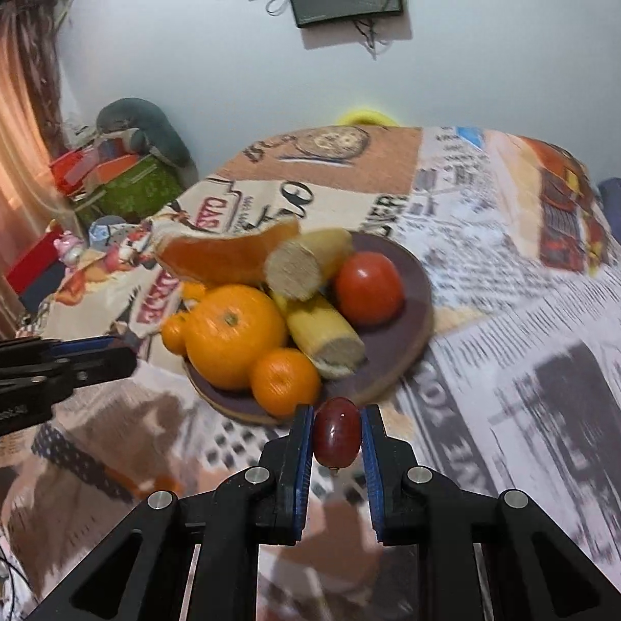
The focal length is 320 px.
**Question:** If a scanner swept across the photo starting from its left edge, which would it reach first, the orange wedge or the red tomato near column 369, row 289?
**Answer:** the orange wedge

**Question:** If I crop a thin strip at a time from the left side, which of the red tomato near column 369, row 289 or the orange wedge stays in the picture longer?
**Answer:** the red tomato

